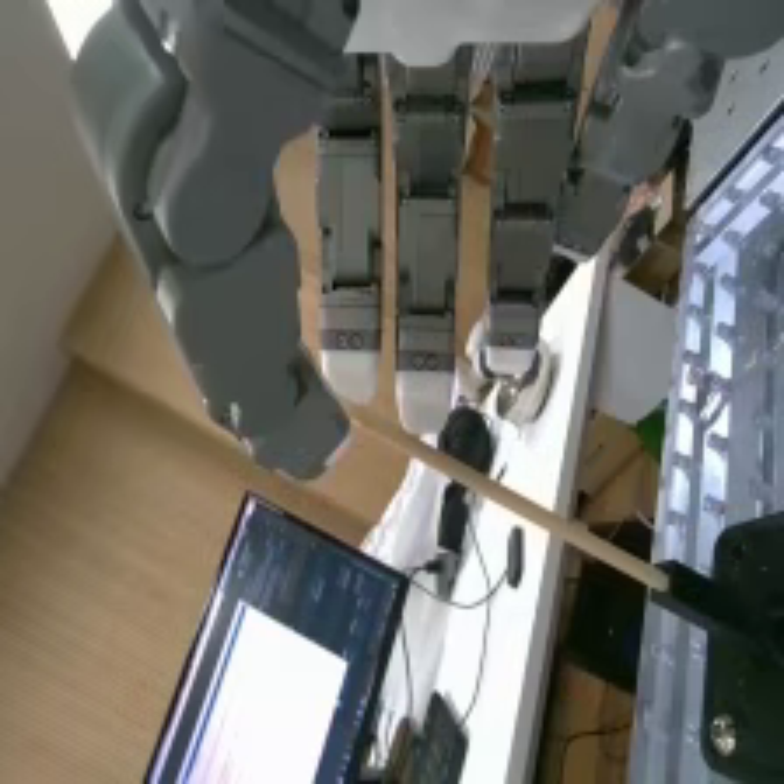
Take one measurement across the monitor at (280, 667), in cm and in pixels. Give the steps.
Actual size ≈ 32.3 cm
Endpoints: (198, 638), (376, 701)
Apparent size = √((376 - 198)² + (701 - 638)²) = 189 px
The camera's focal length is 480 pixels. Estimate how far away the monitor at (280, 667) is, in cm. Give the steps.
Distance = focal length × actual size / apparent size = 480 × 32.3 / 189 = 82.0 cm
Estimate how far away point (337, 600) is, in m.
0.84
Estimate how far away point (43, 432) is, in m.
2.50
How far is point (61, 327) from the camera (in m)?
2.46
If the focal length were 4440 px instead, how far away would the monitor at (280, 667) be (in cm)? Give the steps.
Distance = focal length × actual size / apparent size = 4440 × 32.3 / 189 = 758.8 cm
